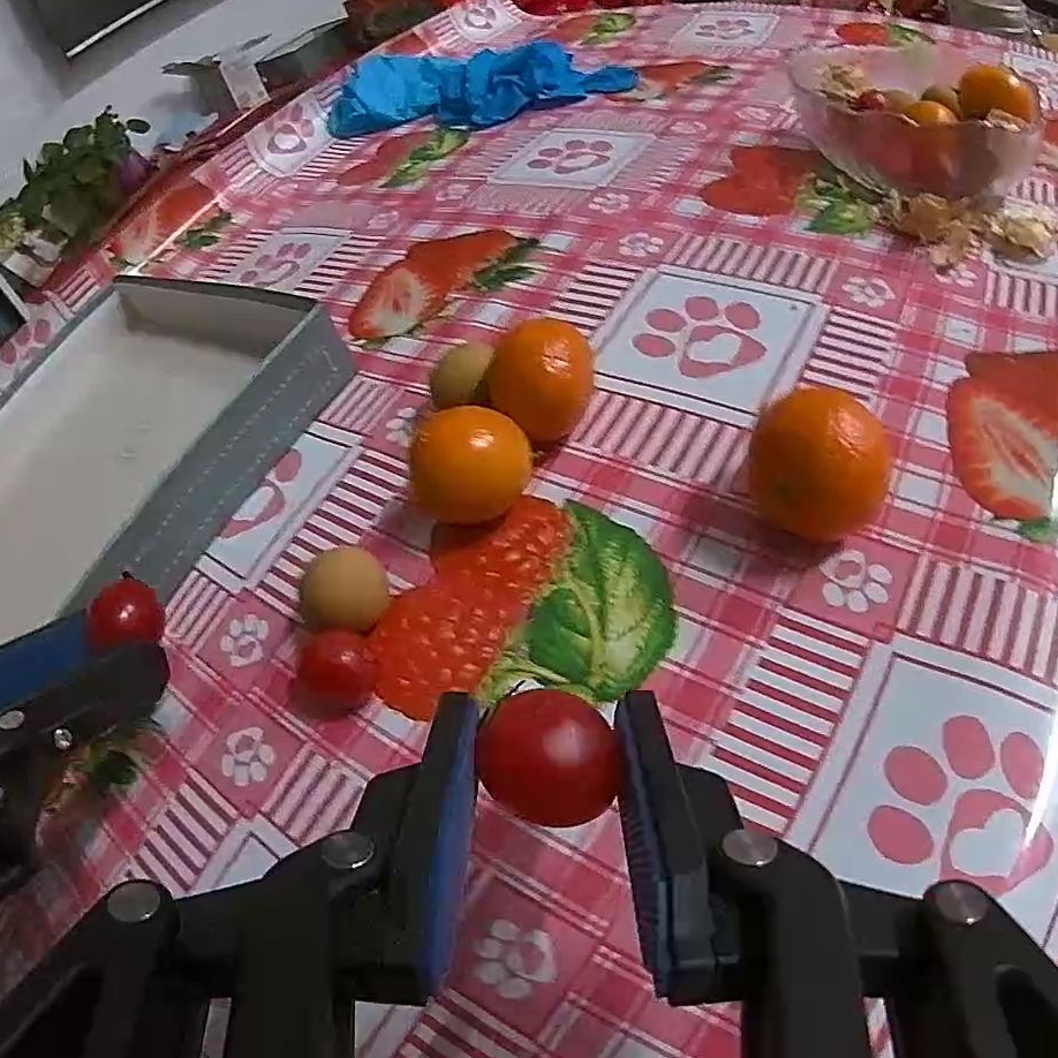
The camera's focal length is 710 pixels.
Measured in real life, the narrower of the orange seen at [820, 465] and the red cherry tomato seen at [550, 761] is the red cherry tomato.
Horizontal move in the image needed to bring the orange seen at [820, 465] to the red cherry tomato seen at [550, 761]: left.
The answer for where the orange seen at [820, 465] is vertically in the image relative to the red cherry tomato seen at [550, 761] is up.
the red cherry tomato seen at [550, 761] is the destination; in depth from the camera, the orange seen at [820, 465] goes closer
